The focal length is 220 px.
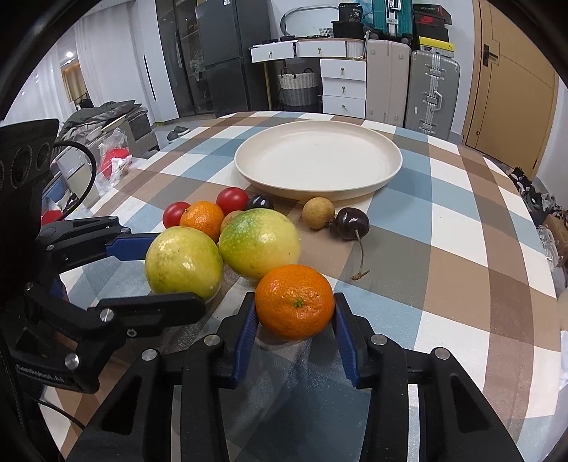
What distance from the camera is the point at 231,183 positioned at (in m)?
0.244

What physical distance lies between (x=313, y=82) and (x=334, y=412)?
191.8 cm

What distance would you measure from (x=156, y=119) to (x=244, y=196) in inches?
142.80

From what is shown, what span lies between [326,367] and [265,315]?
5.0 centimetres

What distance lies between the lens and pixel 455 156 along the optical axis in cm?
27.3

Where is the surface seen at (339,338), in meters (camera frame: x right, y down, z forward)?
(0.021, 0.043, 0.094)

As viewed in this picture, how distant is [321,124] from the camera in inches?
11.58

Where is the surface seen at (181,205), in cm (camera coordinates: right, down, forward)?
(-10.5, -3.8, 18.1)

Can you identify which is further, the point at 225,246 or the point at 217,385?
the point at 225,246

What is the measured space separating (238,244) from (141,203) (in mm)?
227

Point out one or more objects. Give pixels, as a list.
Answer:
- door (511, 82)

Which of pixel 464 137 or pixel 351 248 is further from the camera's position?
pixel 464 137

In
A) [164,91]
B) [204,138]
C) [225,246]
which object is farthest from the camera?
[164,91]

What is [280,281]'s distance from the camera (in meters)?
0.104

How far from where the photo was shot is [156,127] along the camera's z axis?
98.69 inches

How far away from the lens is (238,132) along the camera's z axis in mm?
368

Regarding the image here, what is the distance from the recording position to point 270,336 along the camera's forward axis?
127 millimetres

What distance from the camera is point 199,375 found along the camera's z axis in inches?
2.30
